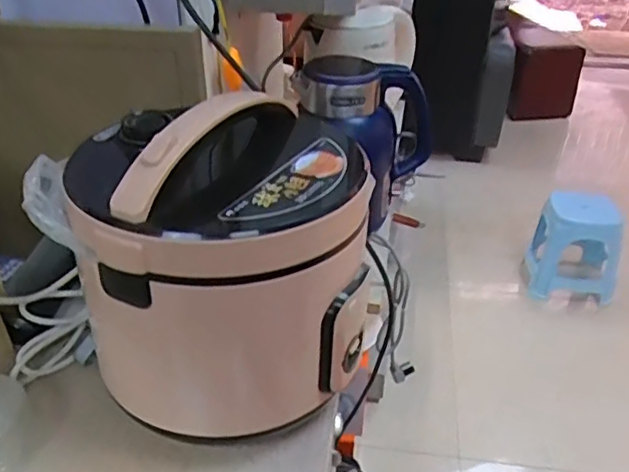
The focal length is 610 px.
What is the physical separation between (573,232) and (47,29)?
1.987 m

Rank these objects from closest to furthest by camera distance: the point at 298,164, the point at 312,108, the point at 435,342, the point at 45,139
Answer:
the point at 298,164 → the point at 45,139 → the point at 312,108 → the point at 435,342

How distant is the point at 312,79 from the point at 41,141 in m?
0.346

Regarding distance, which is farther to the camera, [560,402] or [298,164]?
[560,402]

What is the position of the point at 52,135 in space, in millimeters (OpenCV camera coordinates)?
(-315, -121, 732)

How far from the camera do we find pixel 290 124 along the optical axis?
2.136ft

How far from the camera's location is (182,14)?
70.4 centimetres

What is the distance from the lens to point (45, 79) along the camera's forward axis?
0.694 metres

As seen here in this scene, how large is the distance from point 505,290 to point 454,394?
1.588 feet

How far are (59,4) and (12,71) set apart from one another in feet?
0.337

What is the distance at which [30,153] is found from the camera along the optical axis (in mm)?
749

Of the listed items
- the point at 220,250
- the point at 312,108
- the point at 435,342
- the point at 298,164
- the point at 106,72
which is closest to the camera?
the point at 220,250

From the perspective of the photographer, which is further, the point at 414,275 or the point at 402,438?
the point at 414,275

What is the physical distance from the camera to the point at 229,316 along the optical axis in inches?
24.25

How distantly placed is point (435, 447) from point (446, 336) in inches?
19.41

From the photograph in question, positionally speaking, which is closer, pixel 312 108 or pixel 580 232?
pixel 312 108

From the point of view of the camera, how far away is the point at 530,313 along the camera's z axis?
7.332 feet

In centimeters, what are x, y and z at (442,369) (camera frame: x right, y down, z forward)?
(43.1, 44.9, 204.4)

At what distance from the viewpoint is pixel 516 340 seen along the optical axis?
2.226 metres

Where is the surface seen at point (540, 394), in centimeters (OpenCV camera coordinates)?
(82.0, 57.3, 220.1)

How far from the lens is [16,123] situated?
0.730m

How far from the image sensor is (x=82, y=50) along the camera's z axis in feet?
2.174

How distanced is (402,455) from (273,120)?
4.265 feet
